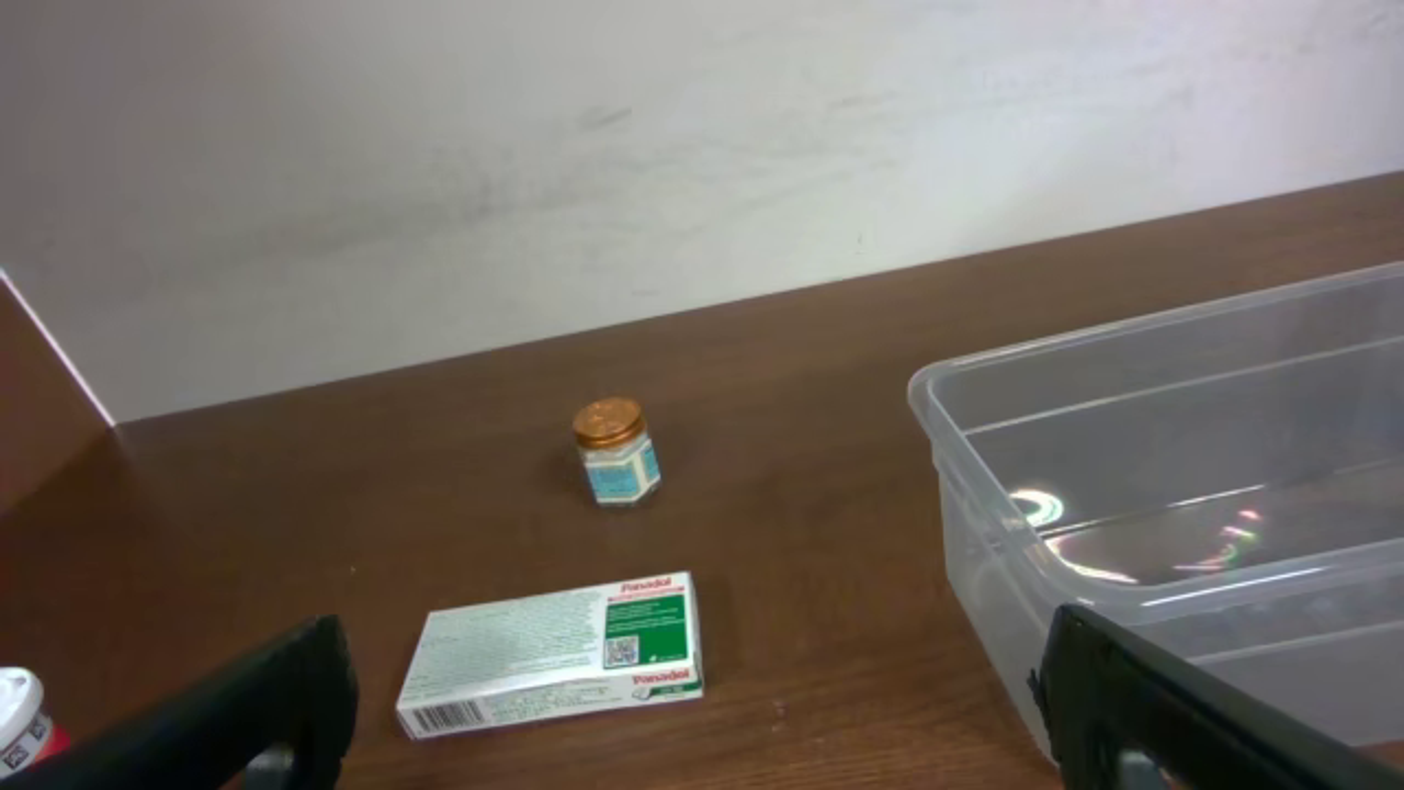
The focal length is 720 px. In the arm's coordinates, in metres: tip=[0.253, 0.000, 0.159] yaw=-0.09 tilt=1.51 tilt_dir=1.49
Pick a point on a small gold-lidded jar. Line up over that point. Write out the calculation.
Small gold-lidded jar: at (610, 429)
Where the gripper would land: below the image
Gap right in the image ≈ -0.073 m
Gap up in the image ≈ 0.265 m
Image right, in the arm's axes = (cos(yaw), sin(yaw)) = (cos(-0.09), sin(-0.09)) = (0.996, -0.090)
Image up, in the arm's axes = (-sin(yaw), cos(yaw)) = (0.090, 0.996)
Move = gap right · image right + gap up · image up = -0.073 · (0.996, -0.090) + 0.265 · (0.090, 0.996) = (-0.049, 0.271) m
Target = tip + move = (0.253, 0.000) + (-0.049, 0.271) = (0.204, 0.271) m
Length of the move = √((-0.049)² + 0.271²) = 0.275 m
Lined up already (within 0.02 m)? 0.275 ≥ 0.02, so no
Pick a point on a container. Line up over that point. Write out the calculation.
Container: at (1168, 448)
Where the gripper would land: below the image
Gap right in the image ≈ 0.191 m
Gap up in the image ≈ 0.202 m
Image right, in the arm's axes = (cos(yaw), sin(yaw)) = (cos(-0.09), sin(-0.09)) = (0.996, -0.090)
Image up, in the arm's axes = (-sin(yaw), cos(yaw)) = (0.090, 0.996)
Move = gap right · image right + gap up · image up = 0.191 · (0.996, -0.090) + 0.202 · (0.090, 0.996) = (0.208, 0.184) m
Target = tip + move = (0.253, 0.000) + (0.208, 0.184) = (0.461, 0.184) m
Length of the move = √(0.208² + 0.184²) = 0.278 m
Lined up already (within 0.02 m)? 0.278 ≥ 0.02, so no
